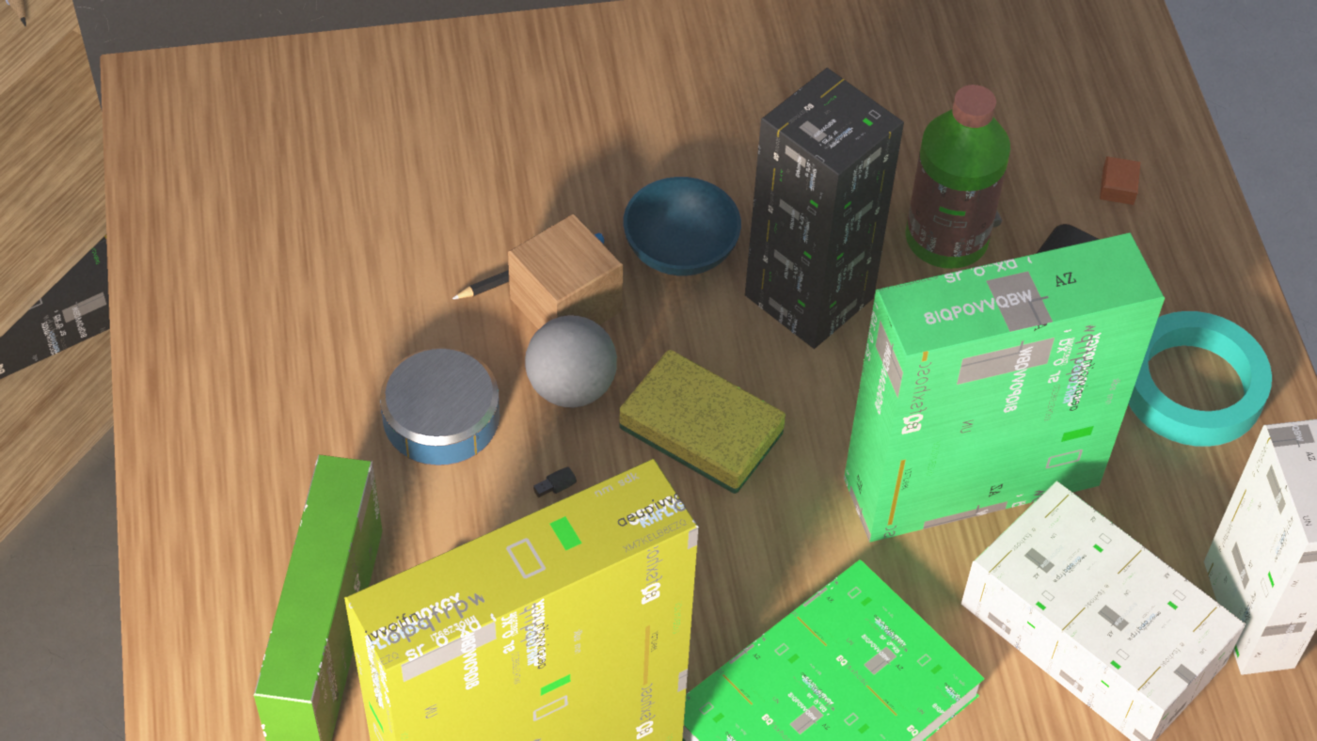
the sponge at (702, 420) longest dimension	11 centimetres
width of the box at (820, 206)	10 centimetres
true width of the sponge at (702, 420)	7 centimetres
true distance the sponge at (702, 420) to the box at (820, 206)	18 centimetres
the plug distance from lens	161 centimetres
